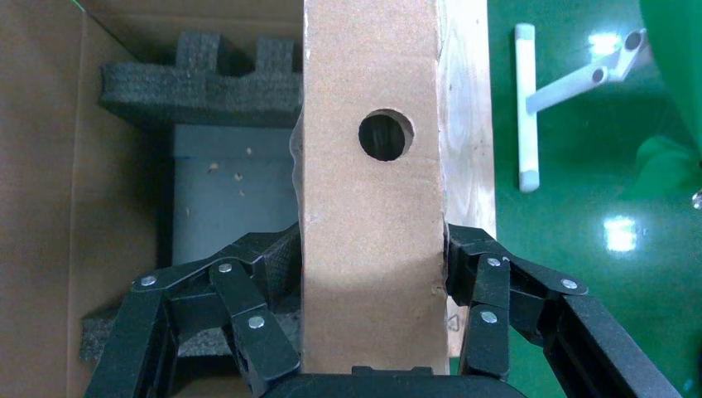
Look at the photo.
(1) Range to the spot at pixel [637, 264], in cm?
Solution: ~133.0 centimetres.
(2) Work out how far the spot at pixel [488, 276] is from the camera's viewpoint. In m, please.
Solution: ~0.105 metres.
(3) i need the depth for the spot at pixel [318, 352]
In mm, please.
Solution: ~124 millimetres.
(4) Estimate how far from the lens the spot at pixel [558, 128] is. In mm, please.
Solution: ~1241 millimetres.
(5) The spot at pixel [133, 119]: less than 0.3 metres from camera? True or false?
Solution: False.
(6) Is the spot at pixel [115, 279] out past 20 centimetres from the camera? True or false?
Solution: True.
